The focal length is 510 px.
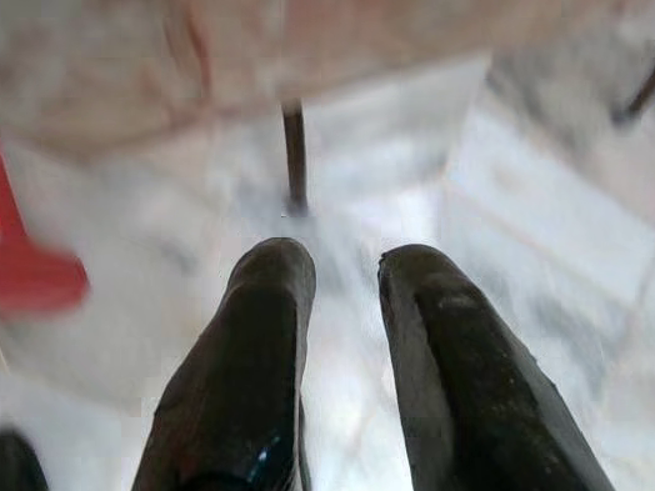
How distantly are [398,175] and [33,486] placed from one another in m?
0.604

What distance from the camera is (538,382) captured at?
0.062 meters

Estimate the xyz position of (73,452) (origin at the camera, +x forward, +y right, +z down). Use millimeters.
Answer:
(634, -318, 259)

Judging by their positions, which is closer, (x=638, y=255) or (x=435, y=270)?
(x=435, y=270)

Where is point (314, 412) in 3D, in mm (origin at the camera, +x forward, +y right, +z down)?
(652, -17, 213)

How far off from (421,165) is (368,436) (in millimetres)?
364

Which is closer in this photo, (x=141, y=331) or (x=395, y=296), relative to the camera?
(x=395, y=296)

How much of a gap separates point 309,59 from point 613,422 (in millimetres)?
623

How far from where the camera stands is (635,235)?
2.301 ft

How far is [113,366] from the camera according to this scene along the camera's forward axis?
64.8cm

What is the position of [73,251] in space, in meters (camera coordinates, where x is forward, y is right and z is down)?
(0.668, -0.338, 0.008)

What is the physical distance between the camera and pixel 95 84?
0.978 feet

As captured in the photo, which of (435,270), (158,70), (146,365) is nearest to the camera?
(435,270)

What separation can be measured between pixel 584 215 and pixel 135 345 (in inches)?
24.70

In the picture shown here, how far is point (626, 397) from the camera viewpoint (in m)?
0.679

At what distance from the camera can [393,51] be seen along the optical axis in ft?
1.258

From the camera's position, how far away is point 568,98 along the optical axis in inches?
28.19

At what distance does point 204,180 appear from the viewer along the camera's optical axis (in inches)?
26.98

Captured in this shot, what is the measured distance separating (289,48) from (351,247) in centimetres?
38.1

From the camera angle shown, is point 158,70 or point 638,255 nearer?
point 158,70

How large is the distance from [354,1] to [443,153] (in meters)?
0.422

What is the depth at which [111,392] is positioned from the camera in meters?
0.644

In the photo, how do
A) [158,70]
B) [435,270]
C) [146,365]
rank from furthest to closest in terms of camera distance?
[146,365]
[158,70]
[435,270]
